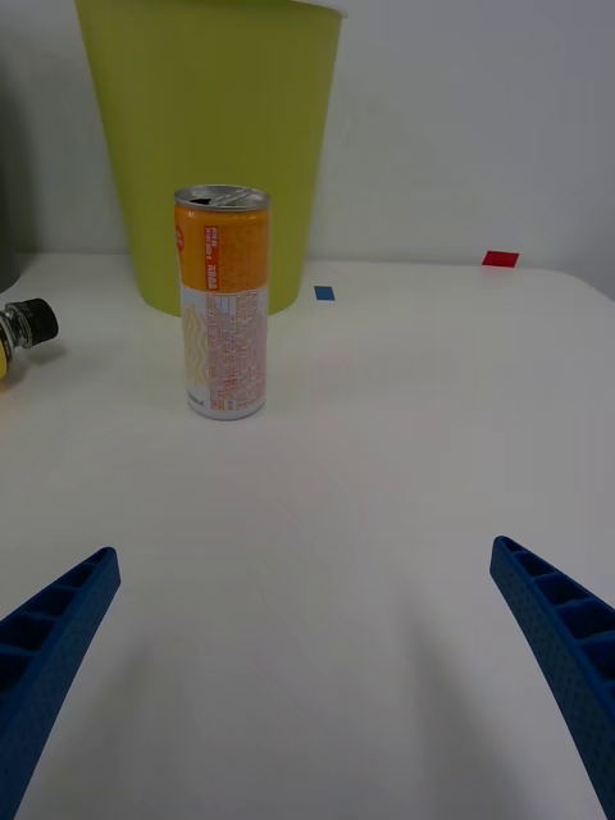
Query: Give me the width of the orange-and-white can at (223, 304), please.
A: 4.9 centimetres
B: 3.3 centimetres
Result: A: 4.9 centimetres
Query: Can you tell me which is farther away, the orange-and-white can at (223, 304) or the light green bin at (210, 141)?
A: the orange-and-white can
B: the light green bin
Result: B: the light green bin
